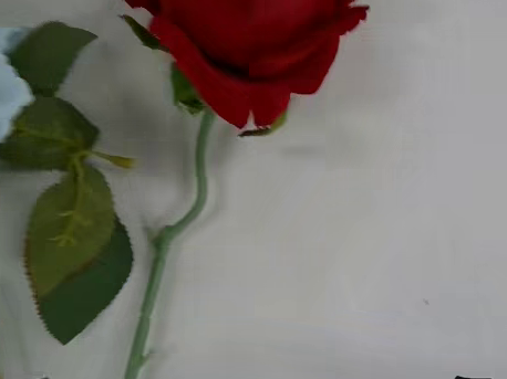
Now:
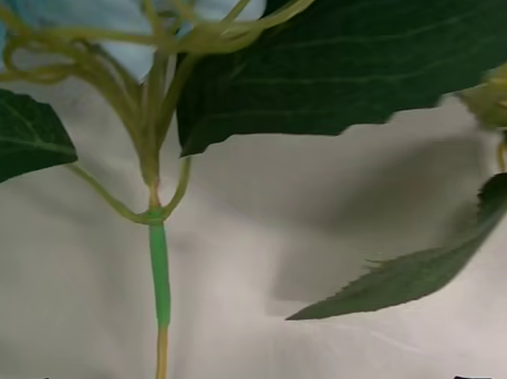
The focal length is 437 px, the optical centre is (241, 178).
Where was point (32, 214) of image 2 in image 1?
out of view
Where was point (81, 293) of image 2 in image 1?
out of view
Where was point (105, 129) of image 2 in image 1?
out of view
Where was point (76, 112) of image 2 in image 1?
out of view
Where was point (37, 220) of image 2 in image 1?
out of view
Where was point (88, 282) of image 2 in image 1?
out of view
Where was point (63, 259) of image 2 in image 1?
out of view
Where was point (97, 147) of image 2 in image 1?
out of view
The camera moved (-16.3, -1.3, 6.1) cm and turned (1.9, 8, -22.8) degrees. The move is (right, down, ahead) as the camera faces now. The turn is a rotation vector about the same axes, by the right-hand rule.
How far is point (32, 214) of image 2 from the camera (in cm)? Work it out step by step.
Same point in image 1: out of view, so can't triangulate
Estimated depth ~ 13.0 cm
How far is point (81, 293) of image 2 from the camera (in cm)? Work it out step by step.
Same point in image 1: out of view, so can't triangulate
Estimated depth ~ 13.4 cm
